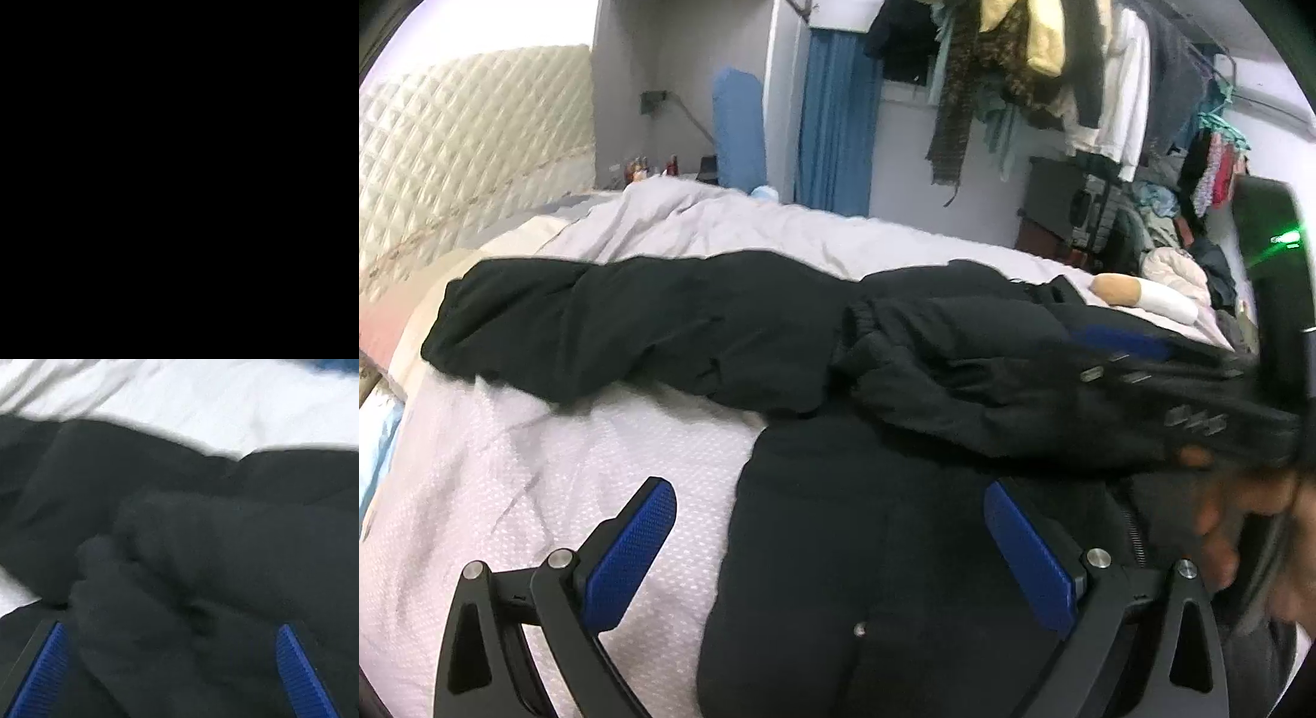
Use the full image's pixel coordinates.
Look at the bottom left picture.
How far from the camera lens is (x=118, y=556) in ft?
0.818

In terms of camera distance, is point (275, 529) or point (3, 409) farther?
point (3, 409)

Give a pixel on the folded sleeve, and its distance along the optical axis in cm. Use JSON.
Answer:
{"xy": [171, 584], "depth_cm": 23.2}

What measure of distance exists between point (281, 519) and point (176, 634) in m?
0.088

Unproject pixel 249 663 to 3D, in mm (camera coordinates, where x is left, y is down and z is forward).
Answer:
(-35, 63, 191)

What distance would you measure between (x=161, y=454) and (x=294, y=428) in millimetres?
254

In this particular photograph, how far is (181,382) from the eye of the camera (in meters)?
0.640

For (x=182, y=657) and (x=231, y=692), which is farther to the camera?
(x=182, y=657)

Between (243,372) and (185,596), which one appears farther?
(243,372)

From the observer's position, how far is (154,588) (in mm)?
231

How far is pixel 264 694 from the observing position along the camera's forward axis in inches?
6.97

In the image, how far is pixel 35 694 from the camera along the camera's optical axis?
0.085 m

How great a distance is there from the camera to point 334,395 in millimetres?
587

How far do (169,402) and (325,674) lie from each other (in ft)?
1.828

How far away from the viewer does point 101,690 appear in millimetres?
215

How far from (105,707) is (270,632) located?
0.327 ft

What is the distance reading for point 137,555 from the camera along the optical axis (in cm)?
24.7

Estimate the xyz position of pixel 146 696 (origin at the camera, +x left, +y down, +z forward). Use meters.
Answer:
(0.016, 0.079, 0.188)
